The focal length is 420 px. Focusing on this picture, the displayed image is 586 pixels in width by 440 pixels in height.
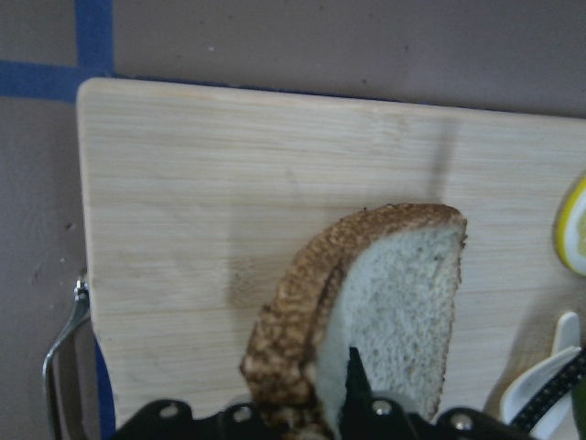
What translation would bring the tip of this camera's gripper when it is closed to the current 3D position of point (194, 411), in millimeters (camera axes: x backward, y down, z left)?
(-7, 17, 52)

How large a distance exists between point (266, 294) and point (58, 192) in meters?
0.08

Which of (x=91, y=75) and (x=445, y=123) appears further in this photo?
(x=445, y=123)

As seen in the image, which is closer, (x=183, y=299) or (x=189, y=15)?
(x=189, y=15)

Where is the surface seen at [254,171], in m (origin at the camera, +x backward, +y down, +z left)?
(-0.136, -0.014, 0.014)

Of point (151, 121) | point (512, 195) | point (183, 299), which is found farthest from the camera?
point (512, 195)

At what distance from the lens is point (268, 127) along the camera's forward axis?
0.13 meters

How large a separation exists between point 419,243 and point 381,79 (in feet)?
0.19

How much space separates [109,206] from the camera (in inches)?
5.10

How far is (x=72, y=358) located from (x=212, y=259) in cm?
6.9

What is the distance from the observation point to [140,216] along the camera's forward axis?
0.13 m

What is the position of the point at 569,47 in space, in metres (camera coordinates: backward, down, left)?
(-0.162, -0.066, -0.105)

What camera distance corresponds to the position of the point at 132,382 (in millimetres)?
155

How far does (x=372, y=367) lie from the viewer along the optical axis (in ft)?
0.49

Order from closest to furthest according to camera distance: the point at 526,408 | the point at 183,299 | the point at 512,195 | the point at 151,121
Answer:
the point at 151,121, the point at 183,299, the point at 512,195, the point at 526,408

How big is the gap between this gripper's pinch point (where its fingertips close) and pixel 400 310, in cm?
3.8

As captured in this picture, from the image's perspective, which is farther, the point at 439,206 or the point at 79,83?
the point at 439,206

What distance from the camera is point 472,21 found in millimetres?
148

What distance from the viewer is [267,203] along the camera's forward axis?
14.1 cm

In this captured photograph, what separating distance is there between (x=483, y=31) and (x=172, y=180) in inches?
4.74

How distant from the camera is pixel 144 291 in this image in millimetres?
142

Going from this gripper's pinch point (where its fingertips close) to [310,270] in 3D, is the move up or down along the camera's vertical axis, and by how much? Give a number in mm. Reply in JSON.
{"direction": "up", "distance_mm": 45}

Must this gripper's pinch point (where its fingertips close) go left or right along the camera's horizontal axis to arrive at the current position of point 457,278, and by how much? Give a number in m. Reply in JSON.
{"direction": "right", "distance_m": 0.048}

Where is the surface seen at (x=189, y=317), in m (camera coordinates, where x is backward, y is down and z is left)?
(-0.150, 0.036, 0.039)

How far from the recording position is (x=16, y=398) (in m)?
0.16

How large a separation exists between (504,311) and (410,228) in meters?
0.09

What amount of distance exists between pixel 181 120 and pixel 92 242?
4.8cm
